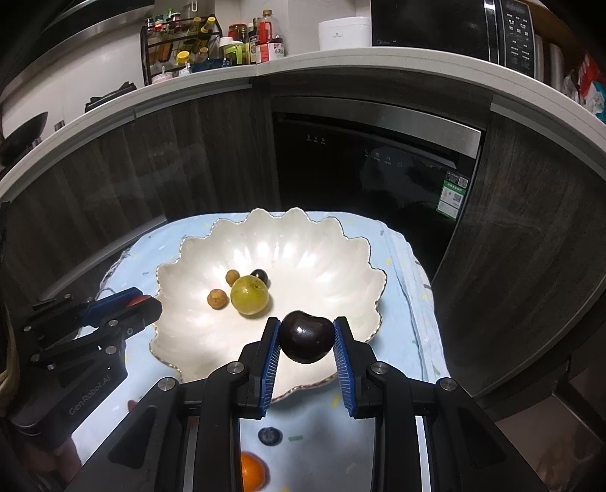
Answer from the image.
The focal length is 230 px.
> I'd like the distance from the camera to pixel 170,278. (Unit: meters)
0.278 meters
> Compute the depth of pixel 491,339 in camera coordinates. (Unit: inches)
14.8 inches
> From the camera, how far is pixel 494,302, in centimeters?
34.8 centimeters
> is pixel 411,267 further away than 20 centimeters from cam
yes
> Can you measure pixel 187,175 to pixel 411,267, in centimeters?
63.6 centimeters
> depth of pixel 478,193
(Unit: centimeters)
29.9 centimeters
